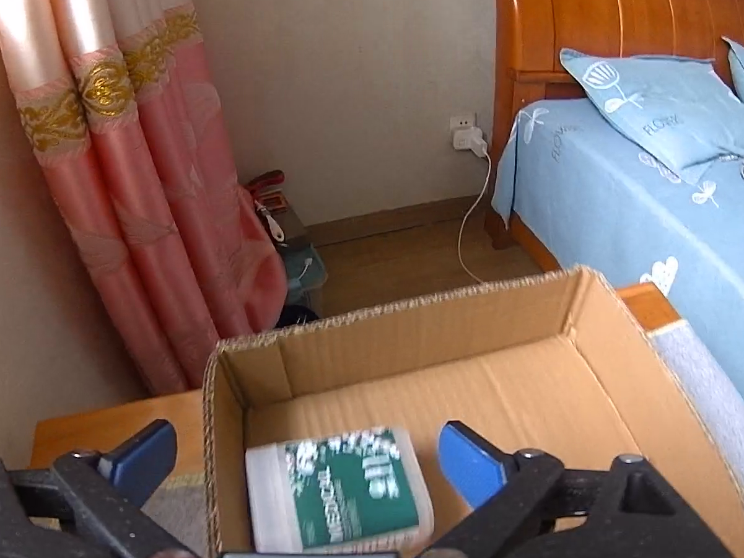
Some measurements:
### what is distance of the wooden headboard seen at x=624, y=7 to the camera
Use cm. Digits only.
79.2

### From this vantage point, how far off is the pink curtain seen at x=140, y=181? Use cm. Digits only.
42.4

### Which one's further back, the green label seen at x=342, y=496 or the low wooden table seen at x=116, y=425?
low wooden table

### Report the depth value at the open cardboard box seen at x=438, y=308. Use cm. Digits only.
26.8

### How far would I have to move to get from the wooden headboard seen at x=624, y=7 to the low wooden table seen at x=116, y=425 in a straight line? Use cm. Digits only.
141.3

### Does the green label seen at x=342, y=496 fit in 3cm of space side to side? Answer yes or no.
no

